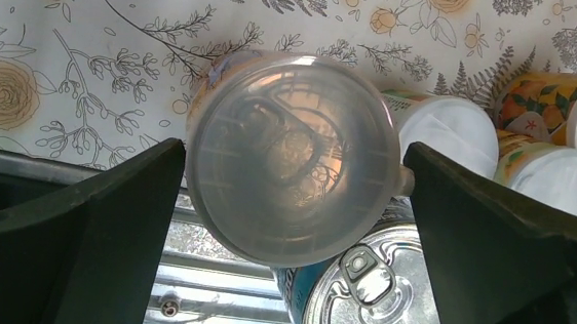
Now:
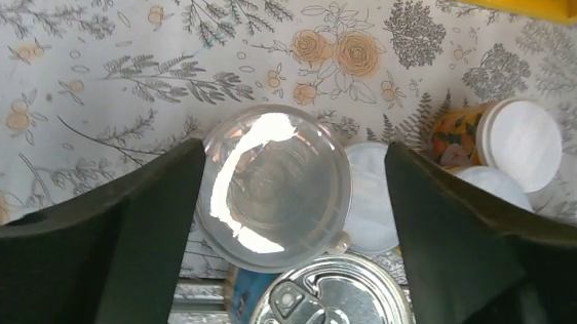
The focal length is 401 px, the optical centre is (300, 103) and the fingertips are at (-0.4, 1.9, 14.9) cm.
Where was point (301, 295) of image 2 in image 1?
[373, 261]
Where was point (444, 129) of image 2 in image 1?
[523, 93]
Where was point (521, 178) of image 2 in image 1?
out of view
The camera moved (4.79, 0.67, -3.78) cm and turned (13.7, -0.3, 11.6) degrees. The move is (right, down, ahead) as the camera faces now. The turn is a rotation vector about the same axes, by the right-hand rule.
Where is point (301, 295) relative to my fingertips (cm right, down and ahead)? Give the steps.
Same point in image 1: (373, 261)
Lens distortion: small
With the camera's turn undone = (373, 261) rotated by (-13.7, 0.3, -11.6) degrees = (430, 364)
Shift in x = 430 - 301 = 129 px
Pixels from centre = 430 - 300 = 130 px
Depth = (focal length * move right - pixels from centre * move ahead) / shift = (401 * 4.79 - 130 * (-3.78)) / 129 = (1920.79 - (-491.4)) / 129 = 2412.19 / 129 = 18.7 cm
Right of the camera ~ 0.1 cm
Down from the camera ~ 9.1 cm
Offset = (right, down, depth) - fingertips = (0.1, 9.1, 18.7) - (-0.4, 1.9, 14.9) = (0.5, 7.2, 3.8) cm
Is that point where the fingertips would close? no
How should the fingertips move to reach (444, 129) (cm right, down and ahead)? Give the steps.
Same point in image 1: (523, 93)
Lens distortion: small
With the camera's turn undone = (523, 93) rotated by (-13.7, 0.3, -11.6) degrees = (531, 144)
Shift in x = 531 - 444 = 87 px
Pixels from centre = 531 - 300 = 231 px
Depth = (focal length * move right - pixels from centre * move ahead) / shift = (401 * 4.79 - 231 * (-3.78)) / 87 = (1920.79 - (-873.18)) / 87 = 2793.97 / 87 = 32.1 cm
Right of the camera = (x - centre x) * depth / focal length = (444 - 300) * 32.1 / 401 = 11.5 cm
Down from the camera = (y - centre y) * depth / focal length = (129 - 103) * 32.1 / 401 = 2.1 cm
Offset = (right, down, depth) - fingertips = (11.5, 2.1, 32.1) - (-0.4, 1.9, 14.9) = (11.9, 0.2, 17.2) cm
Is that point where the fingertips would close? no
